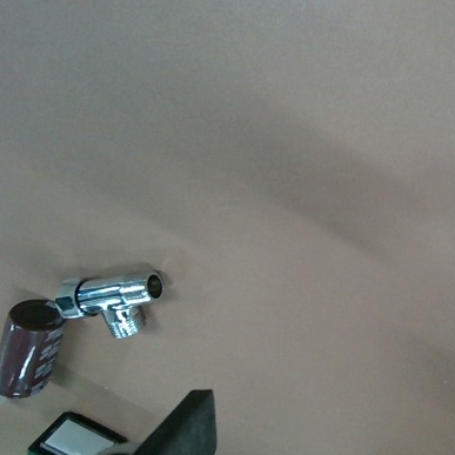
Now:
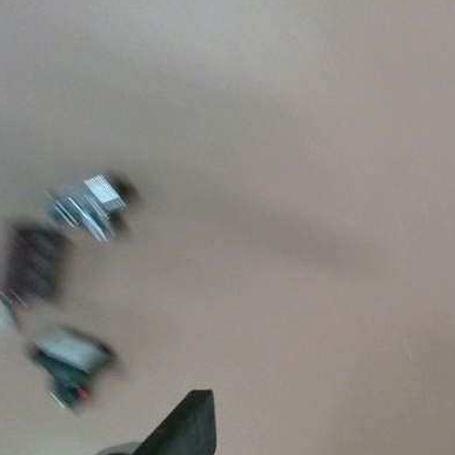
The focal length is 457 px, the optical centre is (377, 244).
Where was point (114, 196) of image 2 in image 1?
[144, 292]
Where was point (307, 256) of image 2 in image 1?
[371, 391]
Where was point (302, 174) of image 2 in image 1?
[383, 308]
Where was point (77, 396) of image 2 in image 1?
out of view
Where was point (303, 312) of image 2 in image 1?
[355, 442]
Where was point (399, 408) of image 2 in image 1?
out of view
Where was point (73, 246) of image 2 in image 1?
[86, 328]
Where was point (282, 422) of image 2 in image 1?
out of view
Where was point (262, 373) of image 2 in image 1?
out of view
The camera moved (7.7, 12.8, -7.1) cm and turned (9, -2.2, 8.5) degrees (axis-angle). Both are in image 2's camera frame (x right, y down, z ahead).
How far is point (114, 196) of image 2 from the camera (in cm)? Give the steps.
Match in image 1: (144, 292)
Lens distortion: small
Without the rotation = (144, 292) rotated by (-9, 2.2, -8.5) degrees = (173, 398)
Disparity in y = 398 - 196 = 202 px
Pixels from centre = 398 - 244 = 154 px
Depth = (focal length · move down - pixels from centre · move ahead) / disparity = (457 · 12.8 - 154 · (-7.1)) / 202 = (5849.6 - (-1093.4)) / 202 = 6943 / 202 = 34.4 cm
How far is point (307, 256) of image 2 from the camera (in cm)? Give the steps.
Match in image 1: (371, 391)
Lens distortion: small
Without the rotation = (371, 391) rotated by (-9, 2.2, -8.5) degrees = (418, 473)
Disparity in y = 473 - 256 = 217 px
Pixels from centre = 473 - 244 = 229 px
Depth = (focal length · move down - pixels from centre · move ahead) / disparity = (457 · 12.8 - 229 · (-7.1)) / 217 = (5849.6 - (-1625.9)) / 217 = 7475.5 / 217 = 34.4 cm
